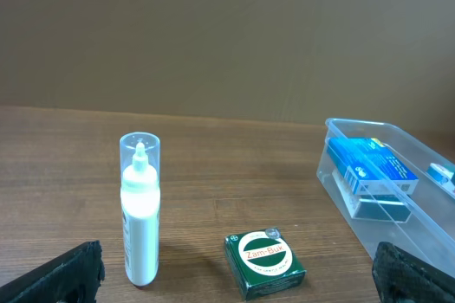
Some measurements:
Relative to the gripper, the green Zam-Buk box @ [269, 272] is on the right.
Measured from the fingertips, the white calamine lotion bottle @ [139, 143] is 14 centimeters away.
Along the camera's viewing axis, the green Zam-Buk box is 27 centimeters out.
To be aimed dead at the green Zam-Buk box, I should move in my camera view down.
